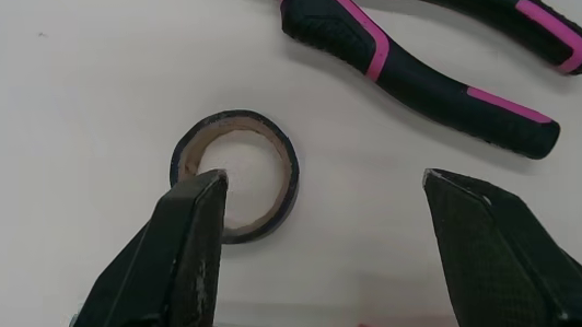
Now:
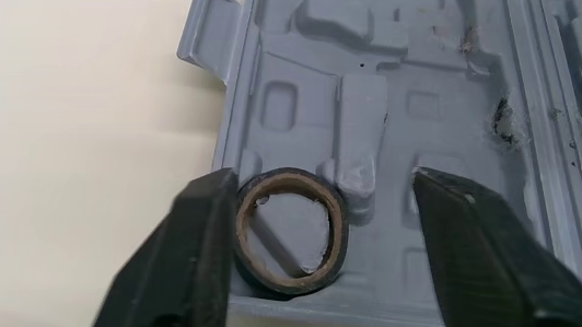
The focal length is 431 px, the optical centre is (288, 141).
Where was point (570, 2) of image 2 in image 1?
out of view
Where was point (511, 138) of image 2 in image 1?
out of view
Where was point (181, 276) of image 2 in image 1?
on the gripper
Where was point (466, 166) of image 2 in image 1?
out of view
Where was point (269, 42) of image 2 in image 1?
out of view
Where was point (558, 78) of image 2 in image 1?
out of view
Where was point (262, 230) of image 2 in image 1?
out of view
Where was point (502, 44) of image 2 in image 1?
out of view
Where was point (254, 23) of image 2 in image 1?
out of view
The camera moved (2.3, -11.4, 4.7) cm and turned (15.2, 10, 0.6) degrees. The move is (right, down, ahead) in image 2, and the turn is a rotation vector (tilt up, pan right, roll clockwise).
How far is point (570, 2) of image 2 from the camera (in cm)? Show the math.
Match in image 1: out of view, so can't triangulate
Estimated depth ≈ 20.7 cm
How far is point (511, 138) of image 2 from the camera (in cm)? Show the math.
Match in image 1: out of view, so can't triangulate
Estimated depth ≈ 16.9 cm
